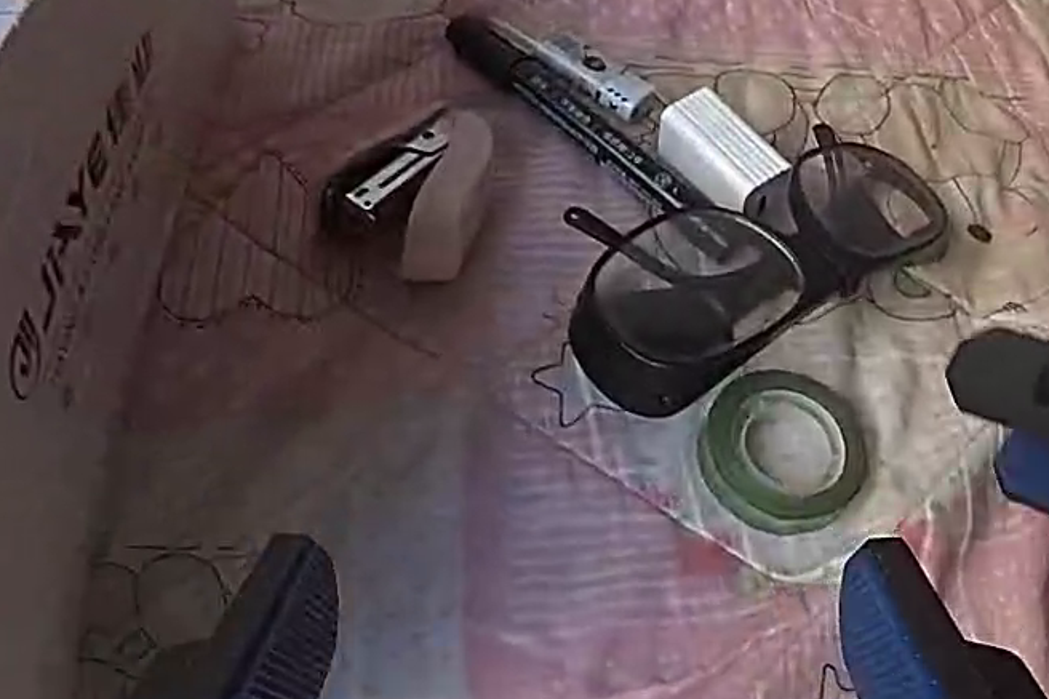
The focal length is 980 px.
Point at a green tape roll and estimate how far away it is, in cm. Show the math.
Location: (760, 408)
Endpoints: (705, 419), (862, 488)
Size in pixels = sqrt((862 - 705)**2 + (488 - 419)**2) = 171 px
Actual size ~ 5.0 cm
Distance = focal length * actual size / size in pixels = 980 * 5.0 / 171 = 28.7 cm
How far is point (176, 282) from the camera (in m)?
0.28
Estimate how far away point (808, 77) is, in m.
0.38
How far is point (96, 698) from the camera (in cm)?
20.2
